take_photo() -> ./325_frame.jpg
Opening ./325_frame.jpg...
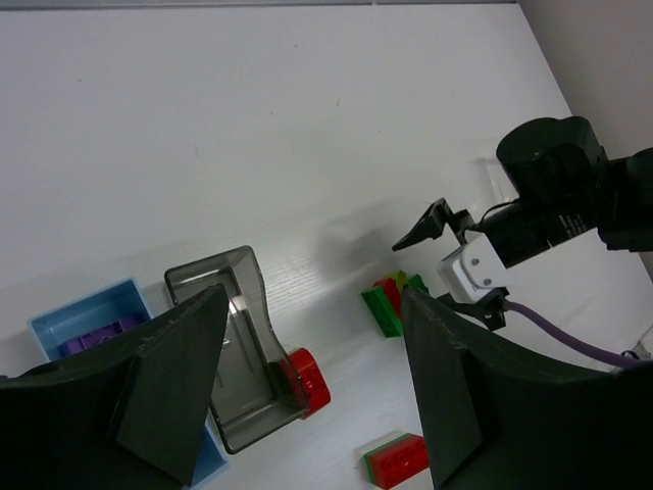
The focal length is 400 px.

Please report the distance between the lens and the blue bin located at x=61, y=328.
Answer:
That's 13.3 inches.
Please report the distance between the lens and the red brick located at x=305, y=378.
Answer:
About 15.3 inches.
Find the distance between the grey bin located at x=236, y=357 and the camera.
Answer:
Estimated at 15.8 inches.
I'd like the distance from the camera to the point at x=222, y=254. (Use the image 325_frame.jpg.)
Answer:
Maybe 13.9 inches.
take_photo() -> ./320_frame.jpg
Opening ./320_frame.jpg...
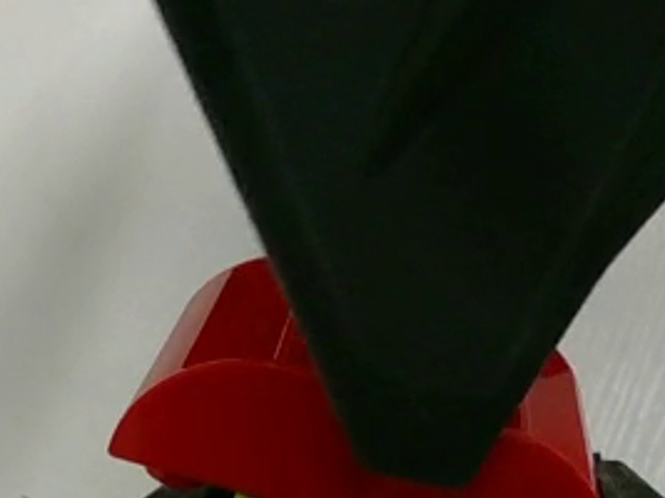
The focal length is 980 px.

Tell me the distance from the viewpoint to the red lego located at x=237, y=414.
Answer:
4.6 inches from the camera.
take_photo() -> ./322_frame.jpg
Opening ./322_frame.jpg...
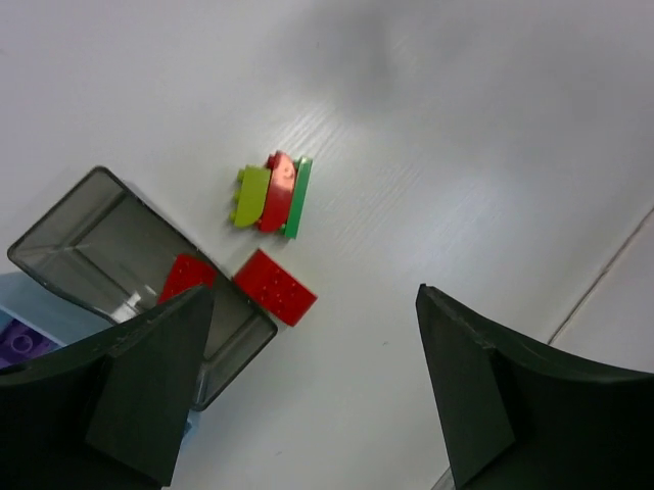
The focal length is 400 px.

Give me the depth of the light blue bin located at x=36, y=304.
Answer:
10.4 inches.
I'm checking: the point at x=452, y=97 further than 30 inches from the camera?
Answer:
No
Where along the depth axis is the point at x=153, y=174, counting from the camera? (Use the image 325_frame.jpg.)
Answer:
The point at x=153, y=174 sits about 16.1 inches away.
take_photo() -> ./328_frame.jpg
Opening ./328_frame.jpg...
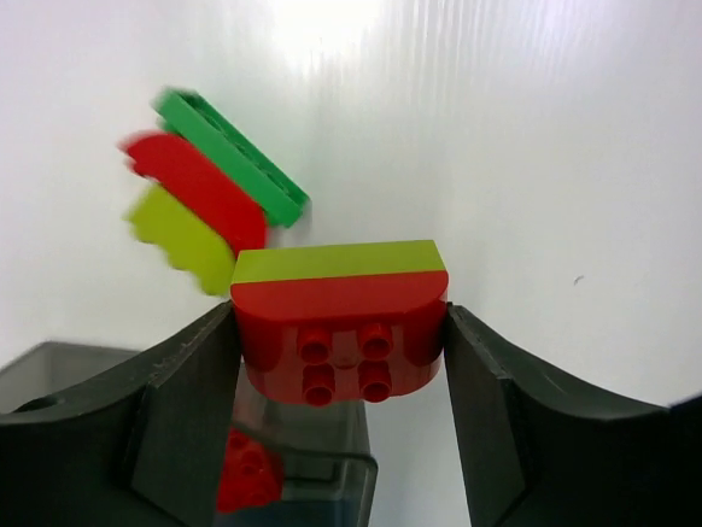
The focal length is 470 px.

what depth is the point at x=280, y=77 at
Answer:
Looks like 8.0 inches.
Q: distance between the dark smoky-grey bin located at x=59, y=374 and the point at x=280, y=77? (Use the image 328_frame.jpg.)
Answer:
About 6.2 inches, straight-line.
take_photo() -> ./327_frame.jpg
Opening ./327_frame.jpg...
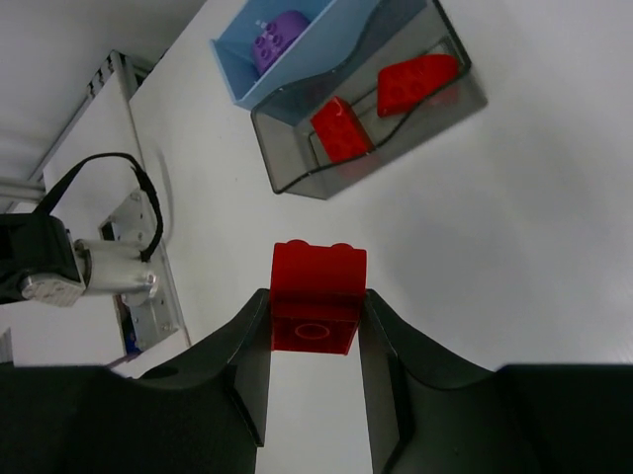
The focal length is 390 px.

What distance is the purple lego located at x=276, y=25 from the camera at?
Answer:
Approximately 13.2 inches.
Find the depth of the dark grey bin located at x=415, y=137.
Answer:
Roughly 11.9 inches.
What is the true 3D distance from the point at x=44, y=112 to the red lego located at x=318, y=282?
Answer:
Roughly 29.4 inches.
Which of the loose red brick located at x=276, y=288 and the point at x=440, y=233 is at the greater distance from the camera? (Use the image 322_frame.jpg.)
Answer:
The point at x=440, y=233 is more distant.
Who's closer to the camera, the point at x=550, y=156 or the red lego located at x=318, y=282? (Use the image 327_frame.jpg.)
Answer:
I'd say the red lego located at x=318, y=282.
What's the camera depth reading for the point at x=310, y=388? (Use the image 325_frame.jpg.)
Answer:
That's 15.2 inches.
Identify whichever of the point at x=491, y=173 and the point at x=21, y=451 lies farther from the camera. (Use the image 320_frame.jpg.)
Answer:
Probably the point at x=21, y=451.
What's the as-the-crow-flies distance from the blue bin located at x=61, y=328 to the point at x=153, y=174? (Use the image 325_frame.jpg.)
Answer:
~6.6 inches
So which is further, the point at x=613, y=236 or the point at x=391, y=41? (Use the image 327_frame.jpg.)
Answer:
The point at x=391, y=41 is deeper.
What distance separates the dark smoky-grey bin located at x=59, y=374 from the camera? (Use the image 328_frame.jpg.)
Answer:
I'd say 8.0 inches.
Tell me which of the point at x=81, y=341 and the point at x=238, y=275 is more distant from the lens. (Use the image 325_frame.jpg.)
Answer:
That's the point at x=238, y=275.
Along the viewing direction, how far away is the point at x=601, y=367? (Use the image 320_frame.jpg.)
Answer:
Its depth is about 11.6 inches.
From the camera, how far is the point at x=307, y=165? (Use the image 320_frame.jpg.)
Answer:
3.0 inches or so.
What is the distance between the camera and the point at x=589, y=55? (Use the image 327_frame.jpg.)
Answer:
Maybe 9.5 inches.
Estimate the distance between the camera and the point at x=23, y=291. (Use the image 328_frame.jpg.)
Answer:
I'd estimate 9.0 inches.
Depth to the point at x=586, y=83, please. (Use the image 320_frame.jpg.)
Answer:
That's 3.0 inches.
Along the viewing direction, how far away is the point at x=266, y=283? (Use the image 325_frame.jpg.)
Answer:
The camera is 17.1 inches from the point at x=266, y=283.
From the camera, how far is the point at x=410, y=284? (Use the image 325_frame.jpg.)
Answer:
Around 19.0 inches.
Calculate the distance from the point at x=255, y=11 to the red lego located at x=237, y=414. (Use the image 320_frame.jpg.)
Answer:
Somewhere around 2.4 inches.
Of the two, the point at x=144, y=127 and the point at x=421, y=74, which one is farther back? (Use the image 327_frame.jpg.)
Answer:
I think the point at x=144, y=127.
